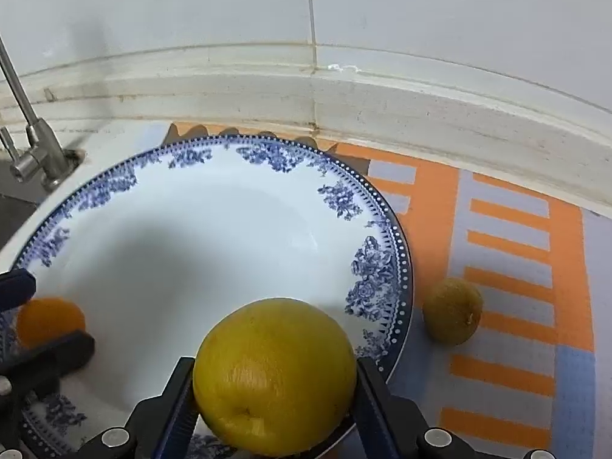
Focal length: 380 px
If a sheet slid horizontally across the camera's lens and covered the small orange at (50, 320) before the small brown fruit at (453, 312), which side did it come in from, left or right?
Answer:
Left
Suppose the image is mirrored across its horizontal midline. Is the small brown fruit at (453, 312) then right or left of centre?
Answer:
Right
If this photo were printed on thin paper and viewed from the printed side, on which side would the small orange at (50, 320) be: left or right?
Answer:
Left
